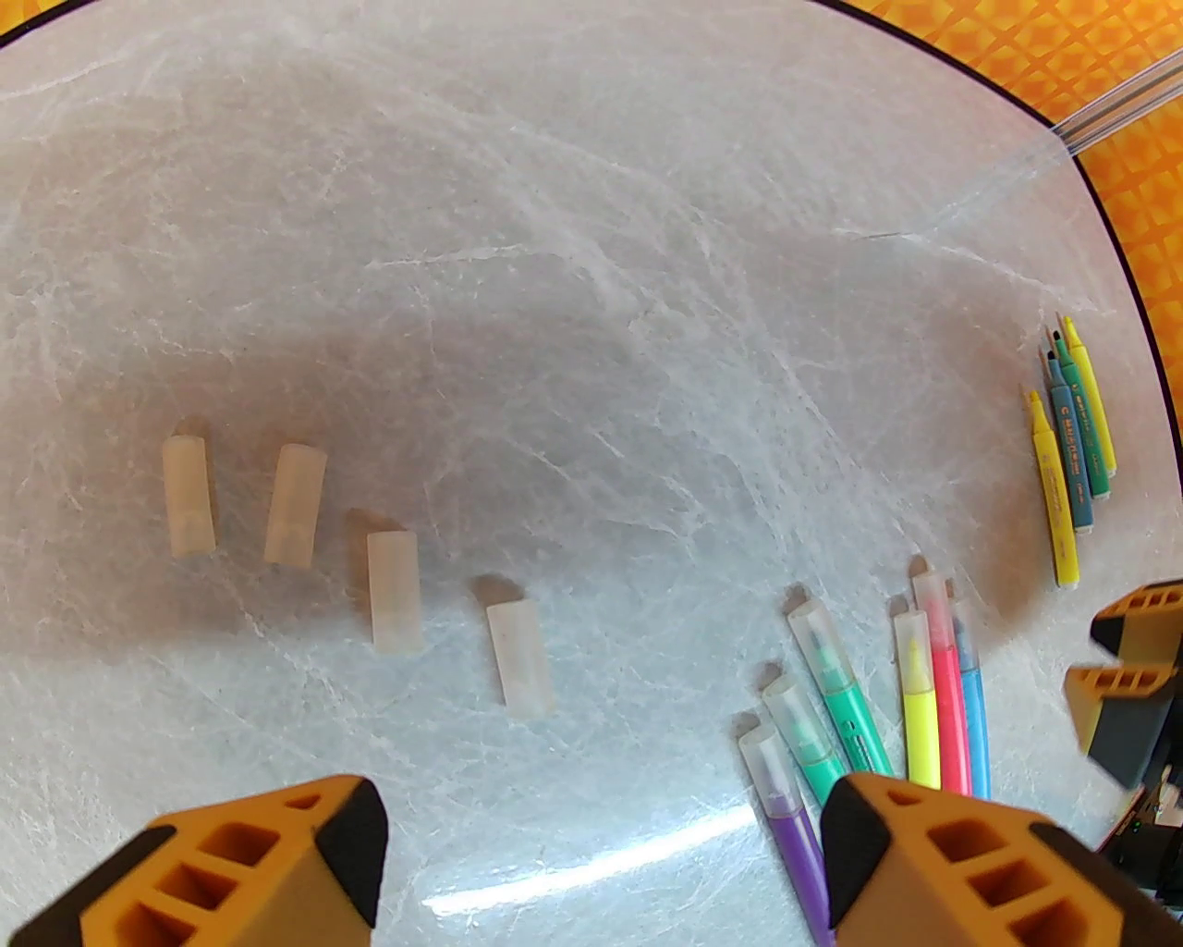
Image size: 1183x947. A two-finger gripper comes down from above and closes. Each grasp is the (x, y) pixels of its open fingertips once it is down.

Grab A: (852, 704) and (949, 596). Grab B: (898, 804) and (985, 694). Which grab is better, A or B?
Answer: B

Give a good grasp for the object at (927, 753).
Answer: [[882, 679], [983, 665]]

